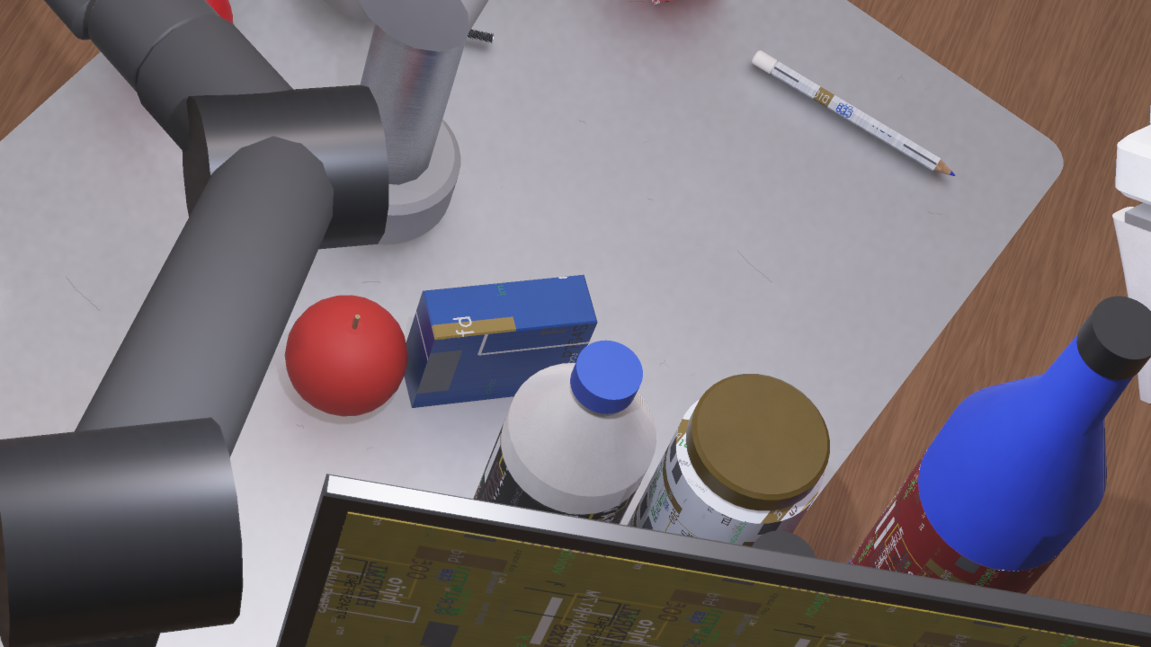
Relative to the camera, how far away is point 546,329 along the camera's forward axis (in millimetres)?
1285

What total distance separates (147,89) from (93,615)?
0.335 meters

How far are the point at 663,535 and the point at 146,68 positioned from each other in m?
0.354

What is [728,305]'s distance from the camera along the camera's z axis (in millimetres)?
1399

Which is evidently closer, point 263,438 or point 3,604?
point 3,604

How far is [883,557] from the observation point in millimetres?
1230

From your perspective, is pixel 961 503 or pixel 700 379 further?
pixel 700 379

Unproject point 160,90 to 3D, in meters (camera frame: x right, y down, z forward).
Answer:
(-0.170, -0.095, 1.073)

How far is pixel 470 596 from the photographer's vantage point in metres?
0.879

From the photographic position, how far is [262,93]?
1056 mm

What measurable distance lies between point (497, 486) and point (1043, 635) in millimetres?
394

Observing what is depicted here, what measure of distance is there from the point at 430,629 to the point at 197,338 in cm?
12.8

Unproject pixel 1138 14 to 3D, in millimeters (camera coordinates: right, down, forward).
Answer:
(338, -185, 1572)

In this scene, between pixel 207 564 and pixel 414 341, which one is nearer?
pixel 207 564

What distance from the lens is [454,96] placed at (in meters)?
1.431

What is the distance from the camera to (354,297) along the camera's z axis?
4.243 ft

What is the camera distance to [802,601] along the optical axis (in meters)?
0.863
